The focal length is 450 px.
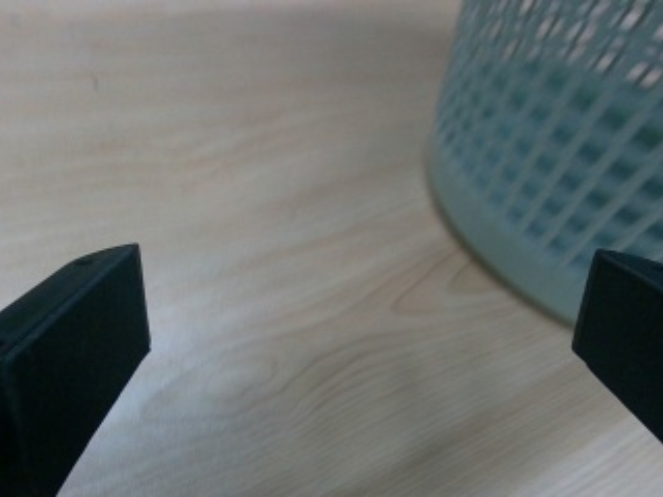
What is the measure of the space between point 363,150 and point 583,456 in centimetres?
16.7

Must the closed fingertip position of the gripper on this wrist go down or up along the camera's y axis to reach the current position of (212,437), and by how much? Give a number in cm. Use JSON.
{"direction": "down", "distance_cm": 5.2}

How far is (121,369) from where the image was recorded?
0.081 meters

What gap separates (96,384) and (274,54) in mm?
268

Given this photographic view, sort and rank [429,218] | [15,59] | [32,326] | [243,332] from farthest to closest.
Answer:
[15,59] → [429,218] → [243,332] → [32,326]

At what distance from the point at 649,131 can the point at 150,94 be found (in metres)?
0.228

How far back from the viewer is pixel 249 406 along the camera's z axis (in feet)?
0.474

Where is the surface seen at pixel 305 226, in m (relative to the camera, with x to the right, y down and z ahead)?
(-0.012, -0.010, 0.200)

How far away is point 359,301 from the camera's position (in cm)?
17.9

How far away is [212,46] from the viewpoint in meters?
0.287

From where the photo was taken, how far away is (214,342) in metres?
0.156

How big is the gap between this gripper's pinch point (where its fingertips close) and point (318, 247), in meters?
0.082

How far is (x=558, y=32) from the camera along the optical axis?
0.138m

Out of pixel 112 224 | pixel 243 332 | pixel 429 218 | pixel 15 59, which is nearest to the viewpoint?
pixel 243 332

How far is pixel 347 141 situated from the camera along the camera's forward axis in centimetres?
24.5

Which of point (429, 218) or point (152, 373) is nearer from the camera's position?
point (152, 373)

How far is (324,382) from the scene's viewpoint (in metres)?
0.155

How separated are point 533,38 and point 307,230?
110mm

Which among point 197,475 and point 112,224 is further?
point 112,224

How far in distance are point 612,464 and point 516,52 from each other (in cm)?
14.2

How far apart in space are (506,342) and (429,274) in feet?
0.133

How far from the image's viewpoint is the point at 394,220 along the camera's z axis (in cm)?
21.2

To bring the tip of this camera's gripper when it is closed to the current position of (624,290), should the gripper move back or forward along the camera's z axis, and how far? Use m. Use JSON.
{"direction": "back", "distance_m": 0.030}

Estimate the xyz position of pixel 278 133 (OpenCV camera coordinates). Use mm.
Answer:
(-29, -62, 240)

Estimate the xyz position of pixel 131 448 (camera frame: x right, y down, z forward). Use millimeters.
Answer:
(-59, 59, 130)

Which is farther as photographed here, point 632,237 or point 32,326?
point 632,237

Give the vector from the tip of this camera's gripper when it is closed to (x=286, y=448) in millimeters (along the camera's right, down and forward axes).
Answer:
(-21, 55, 25)
